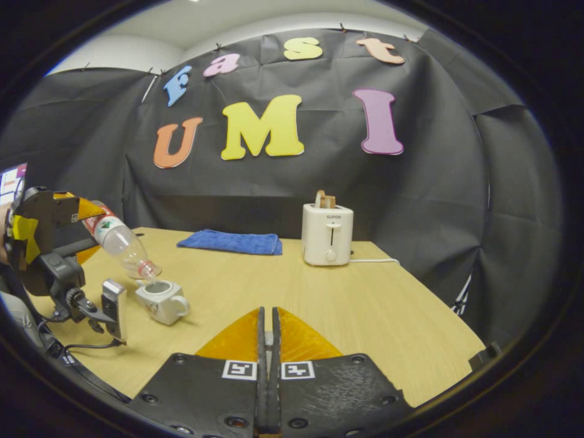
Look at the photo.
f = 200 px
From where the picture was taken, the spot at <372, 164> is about 61.6 cm away.
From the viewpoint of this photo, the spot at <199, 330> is 21.5 cm away.
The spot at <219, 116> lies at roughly 75.6 cm from the camera.
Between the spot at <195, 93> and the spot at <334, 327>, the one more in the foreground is the spot at <334, 327>.
